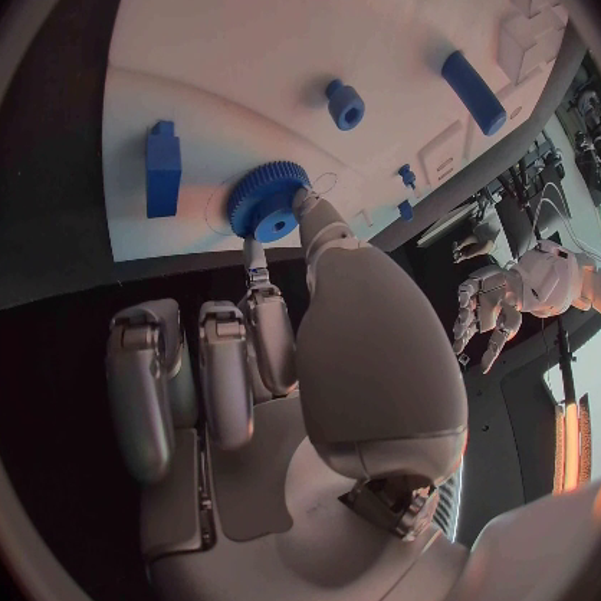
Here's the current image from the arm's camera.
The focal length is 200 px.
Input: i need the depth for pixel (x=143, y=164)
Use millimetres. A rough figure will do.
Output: 64 mm
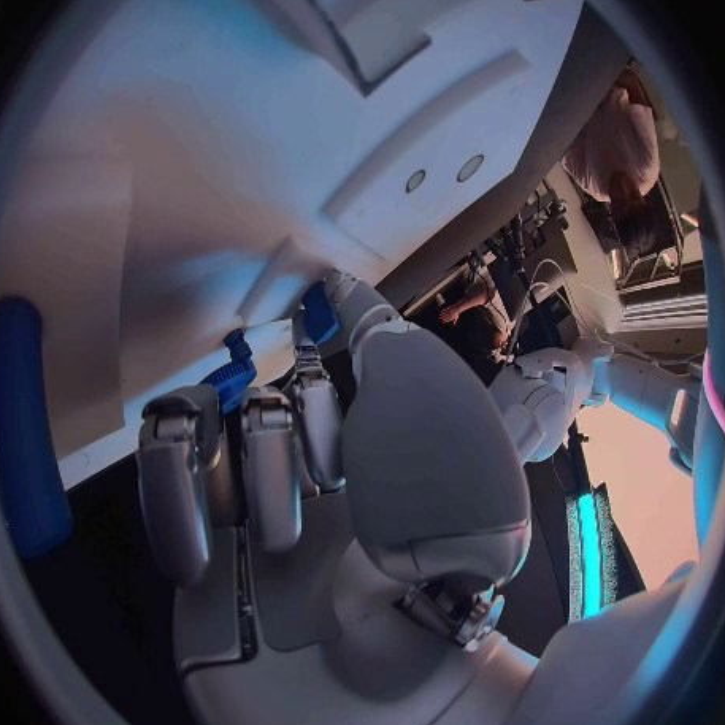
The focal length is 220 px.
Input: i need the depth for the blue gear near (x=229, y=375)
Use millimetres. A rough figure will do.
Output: 148 mm
